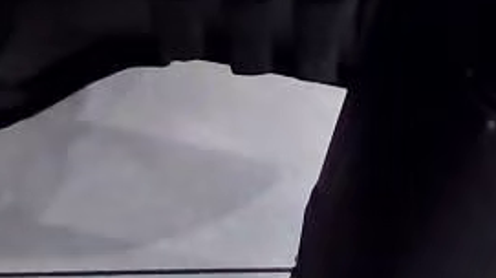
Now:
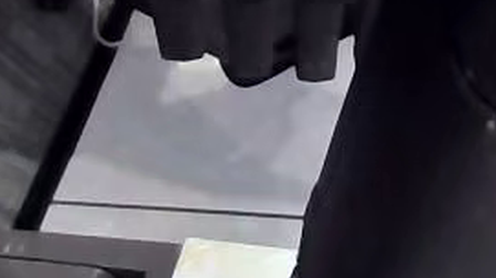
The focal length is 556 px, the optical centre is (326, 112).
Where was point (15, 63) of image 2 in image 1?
out of view
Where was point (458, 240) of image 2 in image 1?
on the gripper
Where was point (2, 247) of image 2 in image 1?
out of view
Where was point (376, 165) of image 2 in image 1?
on the gripper
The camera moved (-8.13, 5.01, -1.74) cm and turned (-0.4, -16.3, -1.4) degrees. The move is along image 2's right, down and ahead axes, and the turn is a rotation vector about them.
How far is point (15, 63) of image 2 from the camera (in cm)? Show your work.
In image 1: out of view, so can't triangulate
Estimated depth ≈ 101.8 cm
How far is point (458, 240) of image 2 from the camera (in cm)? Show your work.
In image 1: it moves with the camera, so can't triangulate
Estimated depth ≈ 6.4 cm
